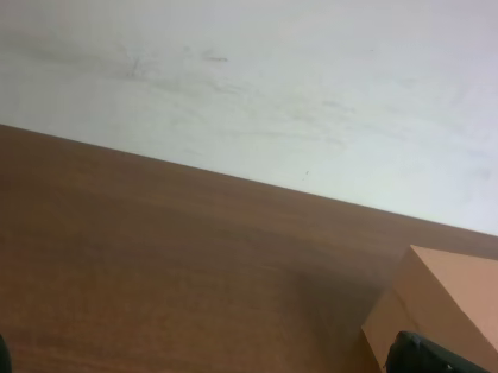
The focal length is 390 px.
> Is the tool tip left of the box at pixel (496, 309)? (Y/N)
Y
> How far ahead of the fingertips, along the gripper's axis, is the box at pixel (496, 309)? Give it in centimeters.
13.8
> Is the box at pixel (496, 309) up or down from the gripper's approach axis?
down
